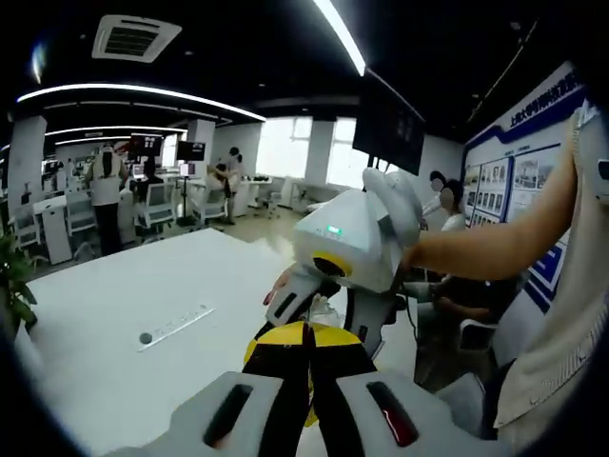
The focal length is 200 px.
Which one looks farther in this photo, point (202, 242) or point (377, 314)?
point (202, 242)

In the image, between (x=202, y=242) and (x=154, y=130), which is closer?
(x=202, y=242)

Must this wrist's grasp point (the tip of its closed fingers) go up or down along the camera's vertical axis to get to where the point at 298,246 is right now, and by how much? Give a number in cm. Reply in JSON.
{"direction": "up", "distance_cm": 3.9}

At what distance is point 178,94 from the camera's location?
2744 millimetres

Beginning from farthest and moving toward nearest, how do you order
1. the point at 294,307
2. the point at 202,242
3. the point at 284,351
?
the point at 202,242
the point at 294,307
the point at 284,351

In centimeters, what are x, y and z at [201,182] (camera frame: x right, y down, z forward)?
(-197.8, -85.9, 328.1)

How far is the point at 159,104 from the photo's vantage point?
3.43 metres

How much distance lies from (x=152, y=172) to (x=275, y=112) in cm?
414.6

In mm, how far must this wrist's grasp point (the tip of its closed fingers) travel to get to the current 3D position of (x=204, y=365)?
390

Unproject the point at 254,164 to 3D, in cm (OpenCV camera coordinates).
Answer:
(-162.4, -194.8, 571.7)

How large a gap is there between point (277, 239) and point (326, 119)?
136.63 inches

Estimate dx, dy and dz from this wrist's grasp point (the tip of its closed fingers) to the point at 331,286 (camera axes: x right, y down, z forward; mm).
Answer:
(23, 1, 50)

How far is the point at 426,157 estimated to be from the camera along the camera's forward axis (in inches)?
149.30

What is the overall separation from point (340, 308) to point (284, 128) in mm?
5593

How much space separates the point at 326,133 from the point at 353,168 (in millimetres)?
1167

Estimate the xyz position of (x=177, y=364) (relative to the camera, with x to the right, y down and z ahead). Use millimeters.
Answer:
(-288, 297, 297)

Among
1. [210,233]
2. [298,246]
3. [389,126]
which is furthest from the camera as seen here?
[210,233]

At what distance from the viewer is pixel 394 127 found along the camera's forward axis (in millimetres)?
764

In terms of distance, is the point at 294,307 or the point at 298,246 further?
the point at 294,307

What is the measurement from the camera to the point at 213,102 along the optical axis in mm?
3520

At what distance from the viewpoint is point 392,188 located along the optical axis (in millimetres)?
116

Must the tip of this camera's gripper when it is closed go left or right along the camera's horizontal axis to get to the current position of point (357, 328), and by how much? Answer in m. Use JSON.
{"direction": "right", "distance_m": 0.041}

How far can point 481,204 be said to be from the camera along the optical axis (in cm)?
225.0

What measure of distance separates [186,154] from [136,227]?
1.52 metres

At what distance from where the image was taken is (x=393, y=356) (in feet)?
1.38

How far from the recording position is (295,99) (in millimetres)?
3976

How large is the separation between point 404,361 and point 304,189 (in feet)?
15.71
